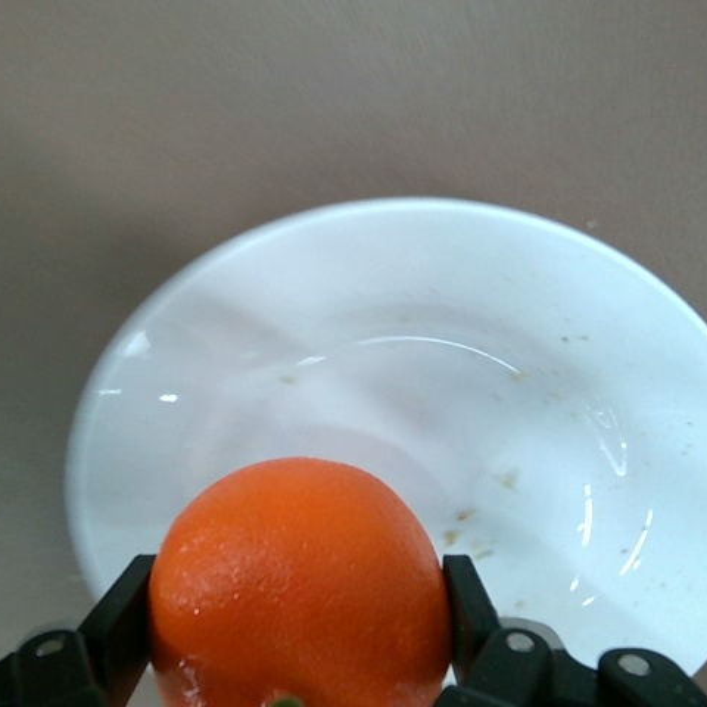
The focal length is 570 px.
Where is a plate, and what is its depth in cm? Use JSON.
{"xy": [470, 352], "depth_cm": 19.0}
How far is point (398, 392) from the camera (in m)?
0.20
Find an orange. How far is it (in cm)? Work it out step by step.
Location: (299, 588)
Endpoints: (150, 582), (442, 582)
Apparent span = 442 - 150 = 292 px
Actual span ~ 6.8 cm
Distance from the camera = focal length * actual span / apparent span = 570 * 6.8 / 292 = 13.3 cm
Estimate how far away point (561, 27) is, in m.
0.16
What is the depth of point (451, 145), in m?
0.17
